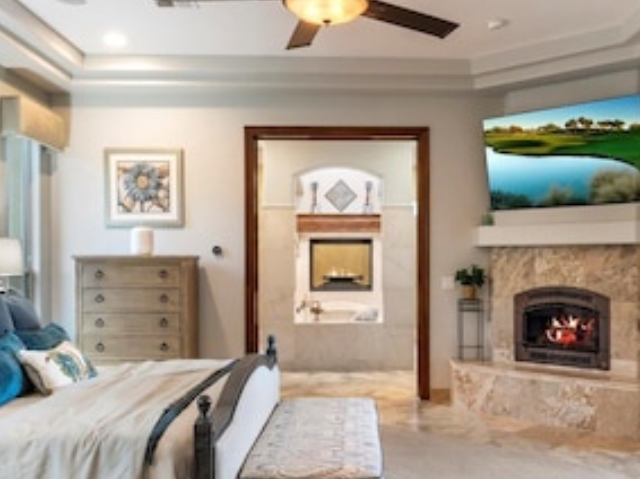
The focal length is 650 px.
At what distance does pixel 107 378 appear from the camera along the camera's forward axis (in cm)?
355

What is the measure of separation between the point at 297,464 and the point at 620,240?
3481 mm

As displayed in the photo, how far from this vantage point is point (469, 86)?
5746 mm

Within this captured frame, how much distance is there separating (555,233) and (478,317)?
116cm

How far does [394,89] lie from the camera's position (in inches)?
228

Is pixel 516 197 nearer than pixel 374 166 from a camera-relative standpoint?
Yes

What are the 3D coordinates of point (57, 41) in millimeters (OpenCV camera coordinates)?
(-1944, -1473, 5224)

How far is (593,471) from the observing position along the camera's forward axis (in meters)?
3.78

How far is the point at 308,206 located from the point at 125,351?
4.12 meters

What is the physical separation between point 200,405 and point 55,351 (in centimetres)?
159

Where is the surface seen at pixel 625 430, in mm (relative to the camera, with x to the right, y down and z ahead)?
(2243, 1400, 4520)

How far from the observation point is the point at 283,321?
8376 millimetres

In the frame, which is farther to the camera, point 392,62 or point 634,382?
point 392,62

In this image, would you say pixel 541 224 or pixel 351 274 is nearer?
pixel 541 224

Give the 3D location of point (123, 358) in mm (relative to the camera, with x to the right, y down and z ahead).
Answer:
(-1593, 990, 5494)

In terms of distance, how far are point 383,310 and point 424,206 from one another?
8.88 feet

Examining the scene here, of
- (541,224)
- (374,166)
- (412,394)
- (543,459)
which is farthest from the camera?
(374,166)

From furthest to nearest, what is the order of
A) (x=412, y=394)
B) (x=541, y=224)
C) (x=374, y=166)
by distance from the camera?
(x=374, y=166), (x=412, y=394), (x=541, y=224)

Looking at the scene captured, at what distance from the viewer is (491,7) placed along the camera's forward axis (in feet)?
14.7

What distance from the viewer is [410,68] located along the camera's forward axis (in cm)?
566

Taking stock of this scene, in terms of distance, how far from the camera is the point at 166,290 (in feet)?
18.2

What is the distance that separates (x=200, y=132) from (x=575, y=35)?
3268 mm

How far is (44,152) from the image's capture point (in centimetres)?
605
